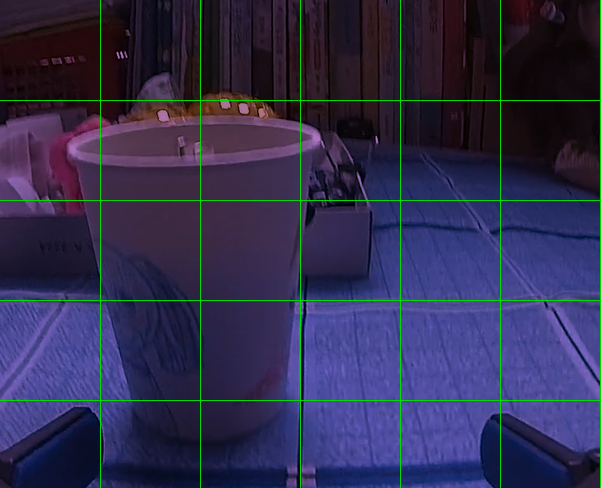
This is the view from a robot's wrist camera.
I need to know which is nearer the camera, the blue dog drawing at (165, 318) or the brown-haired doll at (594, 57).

the blue dog drawing

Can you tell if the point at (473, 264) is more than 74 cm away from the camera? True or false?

false

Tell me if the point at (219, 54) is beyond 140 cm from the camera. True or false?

false

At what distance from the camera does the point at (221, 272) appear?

15.8 cm

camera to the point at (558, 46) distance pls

50.6 cm

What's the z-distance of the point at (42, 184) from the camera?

36.9 cm

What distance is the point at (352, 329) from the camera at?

24.5 cm

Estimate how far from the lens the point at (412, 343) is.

23.3 cm

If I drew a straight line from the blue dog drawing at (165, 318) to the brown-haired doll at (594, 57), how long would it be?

49.8 cm

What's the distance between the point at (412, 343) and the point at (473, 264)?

9.6 cm

